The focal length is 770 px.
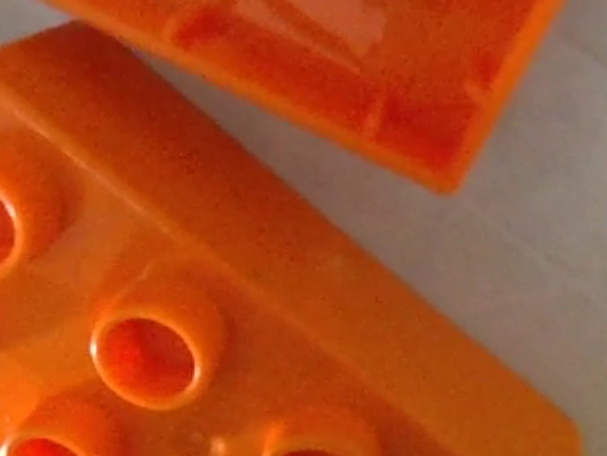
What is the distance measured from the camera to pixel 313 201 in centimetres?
7.4

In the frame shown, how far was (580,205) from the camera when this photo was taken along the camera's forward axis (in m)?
0.069

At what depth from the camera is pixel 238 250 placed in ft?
0.198

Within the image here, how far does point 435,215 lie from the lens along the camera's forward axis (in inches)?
2.84

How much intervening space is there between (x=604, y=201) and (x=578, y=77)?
0.011m

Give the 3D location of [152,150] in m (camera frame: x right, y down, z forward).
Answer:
(-0.012, -0.006, 0.063)

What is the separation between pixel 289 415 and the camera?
61mm

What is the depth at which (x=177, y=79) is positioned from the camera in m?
0.072

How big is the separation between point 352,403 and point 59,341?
0.95 inches

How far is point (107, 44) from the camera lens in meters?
0.070

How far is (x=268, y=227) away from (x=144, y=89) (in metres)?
0.017

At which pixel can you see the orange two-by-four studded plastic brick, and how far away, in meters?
[238,399], 0.062 meters

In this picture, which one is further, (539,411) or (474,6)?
(539,411)

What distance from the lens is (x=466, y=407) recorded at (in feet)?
0.217

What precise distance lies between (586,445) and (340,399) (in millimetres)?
34

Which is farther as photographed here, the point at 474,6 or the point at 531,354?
the point at 531,354

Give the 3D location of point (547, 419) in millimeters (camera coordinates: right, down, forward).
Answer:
(24, 19, 75)
